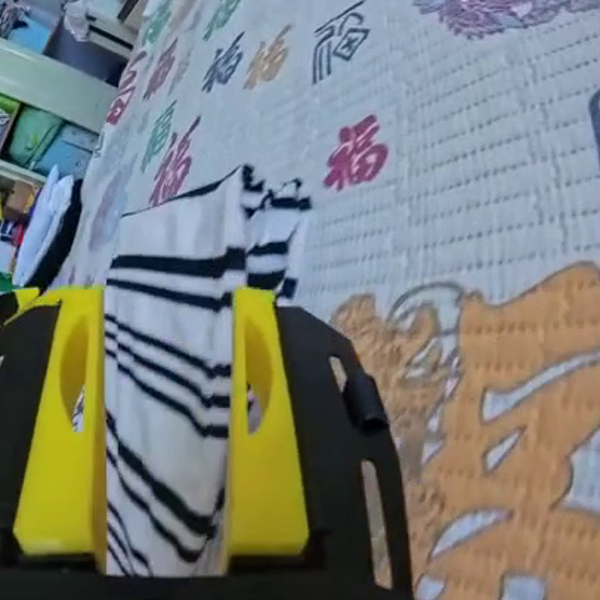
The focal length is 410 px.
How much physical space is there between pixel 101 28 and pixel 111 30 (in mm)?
67

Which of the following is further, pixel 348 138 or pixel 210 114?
pixel 210 114

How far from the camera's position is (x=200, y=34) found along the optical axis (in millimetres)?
571

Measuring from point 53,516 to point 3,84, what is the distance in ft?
10.155

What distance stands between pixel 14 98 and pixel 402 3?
2.892m

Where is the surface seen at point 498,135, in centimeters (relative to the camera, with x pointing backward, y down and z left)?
(-18.5, -7.5, -9.9)

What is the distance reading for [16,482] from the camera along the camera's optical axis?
2.16 inches

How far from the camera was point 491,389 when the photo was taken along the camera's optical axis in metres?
0.160

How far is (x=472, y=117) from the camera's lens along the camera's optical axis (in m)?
0.197

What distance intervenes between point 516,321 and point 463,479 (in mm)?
64

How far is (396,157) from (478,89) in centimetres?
5.8

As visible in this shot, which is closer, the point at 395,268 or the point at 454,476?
the point at 454,476

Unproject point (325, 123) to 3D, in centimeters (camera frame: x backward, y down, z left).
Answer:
(-28.3, -12.3, -2.3)

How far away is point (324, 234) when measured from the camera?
25.5 cm

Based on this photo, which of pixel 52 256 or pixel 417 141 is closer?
pixel 417 141

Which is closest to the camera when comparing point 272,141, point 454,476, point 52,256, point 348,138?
point 454,476

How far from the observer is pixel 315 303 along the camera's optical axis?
245 mm

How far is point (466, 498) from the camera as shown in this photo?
151 mm

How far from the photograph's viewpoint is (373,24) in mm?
268

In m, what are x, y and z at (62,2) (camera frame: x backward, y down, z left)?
(-1.645, -1.661, 1.155)

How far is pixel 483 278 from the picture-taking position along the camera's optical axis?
6.90 inches

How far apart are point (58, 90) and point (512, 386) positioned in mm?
3112

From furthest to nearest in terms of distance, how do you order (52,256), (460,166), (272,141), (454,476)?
1. (52,256)
2. (272,141)
3. (460,166)
4. (454,476)
